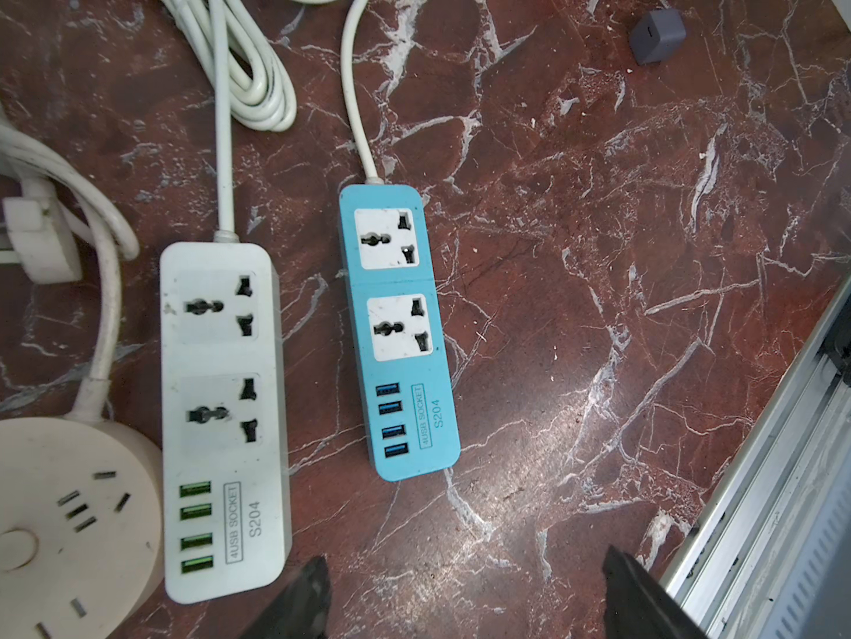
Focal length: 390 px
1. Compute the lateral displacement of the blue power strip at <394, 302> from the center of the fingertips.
left by 4.3 centimetres
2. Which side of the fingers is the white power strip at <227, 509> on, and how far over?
left by 11.4 centimetres
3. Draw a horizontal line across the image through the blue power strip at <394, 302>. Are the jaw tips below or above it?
below
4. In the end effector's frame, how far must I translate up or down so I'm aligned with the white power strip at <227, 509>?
down by 5.9 centimetres
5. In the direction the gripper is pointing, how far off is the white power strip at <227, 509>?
about 7.1 centimetres
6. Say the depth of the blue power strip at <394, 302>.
about 22.6 centimetres
